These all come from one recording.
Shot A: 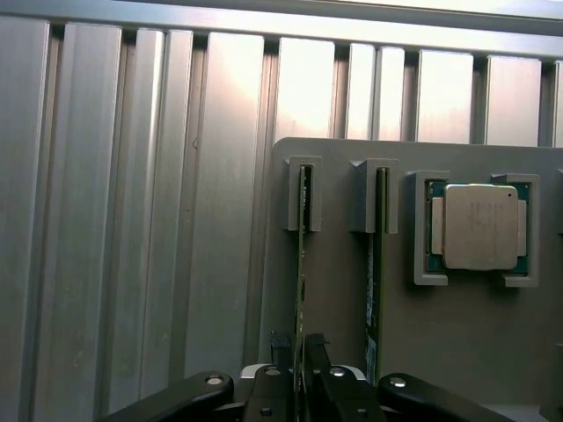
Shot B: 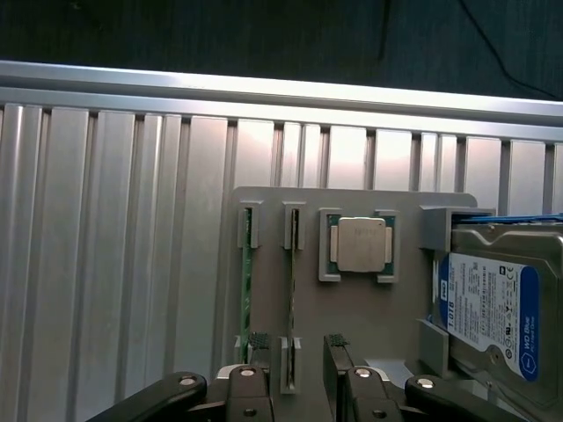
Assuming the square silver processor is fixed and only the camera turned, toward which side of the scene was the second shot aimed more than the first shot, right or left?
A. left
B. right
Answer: B. right
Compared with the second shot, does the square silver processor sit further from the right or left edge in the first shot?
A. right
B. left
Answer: B. left
